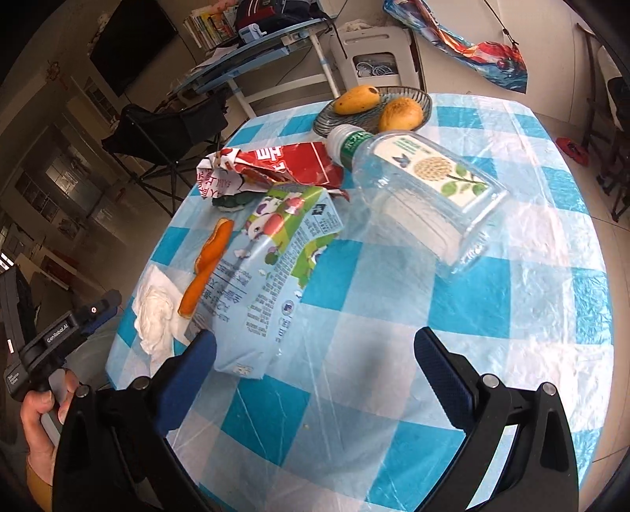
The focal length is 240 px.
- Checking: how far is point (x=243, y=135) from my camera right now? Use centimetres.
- Roughly 36.5 cm from the viewpoint.
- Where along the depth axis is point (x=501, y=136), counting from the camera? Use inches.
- It's about 6.9 in away.
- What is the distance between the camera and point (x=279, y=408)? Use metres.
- Maybe 0.134 m.
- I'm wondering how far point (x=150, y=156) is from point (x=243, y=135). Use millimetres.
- Around 805 mm.
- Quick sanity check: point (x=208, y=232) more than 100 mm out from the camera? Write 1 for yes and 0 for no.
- 1
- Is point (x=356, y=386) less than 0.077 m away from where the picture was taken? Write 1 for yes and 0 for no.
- 0
